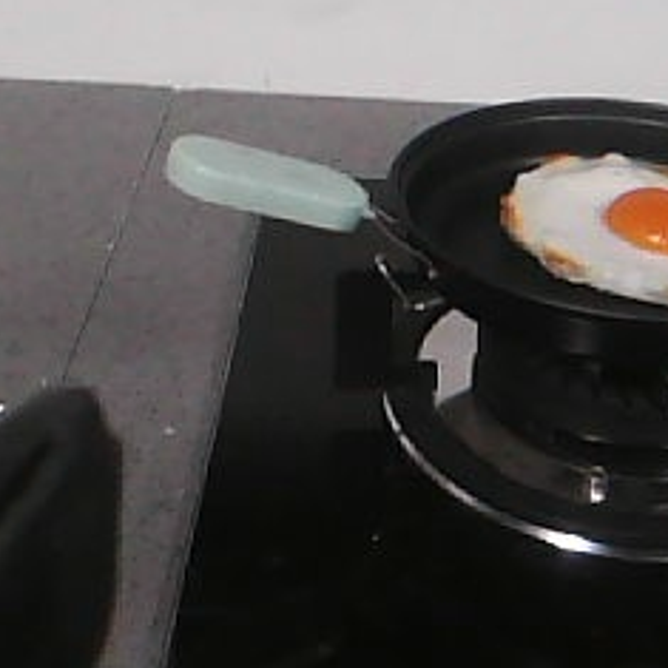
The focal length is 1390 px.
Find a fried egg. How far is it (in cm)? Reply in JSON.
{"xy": [623, 225], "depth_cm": 48.0}
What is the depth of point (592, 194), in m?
0.506
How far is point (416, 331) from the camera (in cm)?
48.9
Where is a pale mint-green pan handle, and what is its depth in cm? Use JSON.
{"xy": [214, 169], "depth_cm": 42.1}
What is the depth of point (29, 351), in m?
0.531
